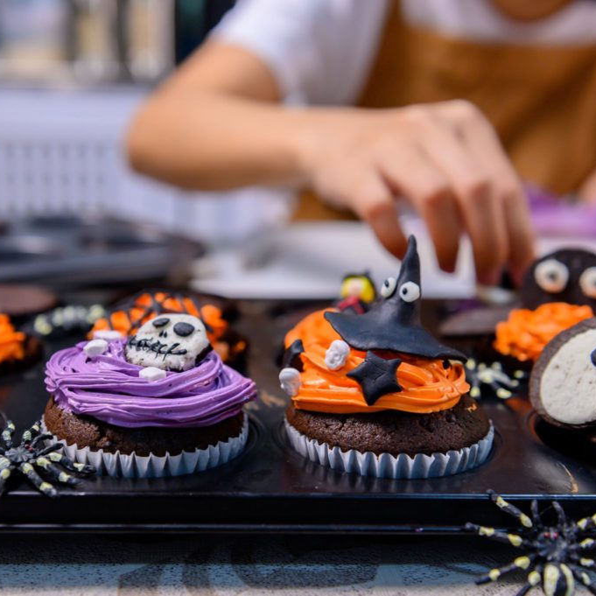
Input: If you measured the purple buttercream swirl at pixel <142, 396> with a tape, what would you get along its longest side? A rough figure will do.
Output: 3in
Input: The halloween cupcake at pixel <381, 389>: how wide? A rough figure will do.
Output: 3in
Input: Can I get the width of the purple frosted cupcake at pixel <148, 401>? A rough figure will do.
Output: 3in
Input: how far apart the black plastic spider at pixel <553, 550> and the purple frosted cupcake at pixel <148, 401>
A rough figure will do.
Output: 5in
